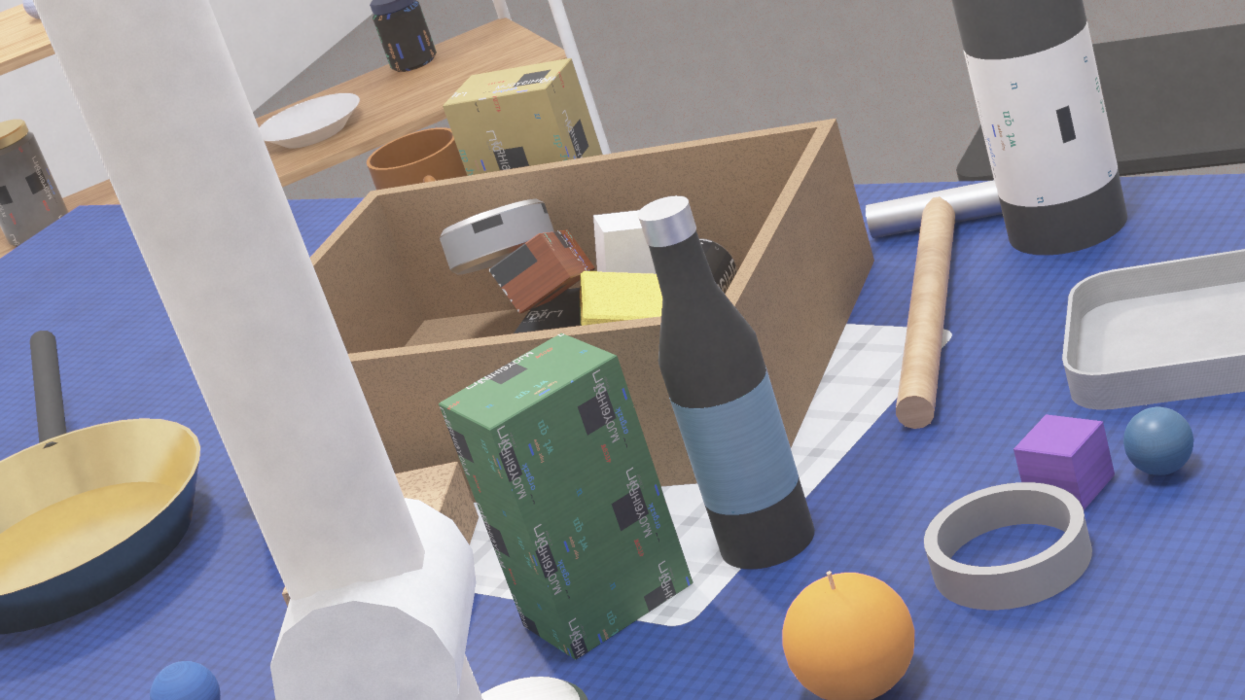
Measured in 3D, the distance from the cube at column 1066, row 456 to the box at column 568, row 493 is 0.29 metres.
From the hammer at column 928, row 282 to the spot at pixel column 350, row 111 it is 1.35 metres.
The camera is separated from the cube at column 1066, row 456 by 1.21 metres.
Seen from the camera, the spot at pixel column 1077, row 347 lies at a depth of 1.39 metres.
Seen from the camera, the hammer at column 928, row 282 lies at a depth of 1.48 metres.
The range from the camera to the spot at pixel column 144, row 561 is 1.49 metres.
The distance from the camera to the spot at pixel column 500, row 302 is 1.72 metres.
